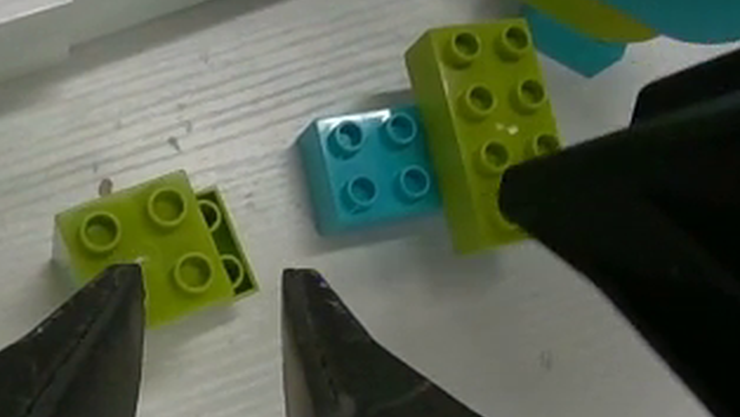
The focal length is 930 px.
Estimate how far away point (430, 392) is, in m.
0.092
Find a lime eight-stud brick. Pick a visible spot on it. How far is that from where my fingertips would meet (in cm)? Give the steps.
Where the fingertips would meet: at (223, 288), depth ≈ 14.9 cm
Lime eight-stud brick: at (477, 78), depth ≈ 25.7 cm
Ahead = object depth − fingertip depth = 25.7 − 14.9 = 10.8 cm
Right of the fingertips ≈ 6.7 cm
Down from the fingertips ≈ -4.7 cm
Total distance = √(ahead² + right² + down²) = √(10.8² + 6.7² + (-4.7)²) = 13.6 cm
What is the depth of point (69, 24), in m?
0.246
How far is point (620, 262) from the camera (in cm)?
17.9
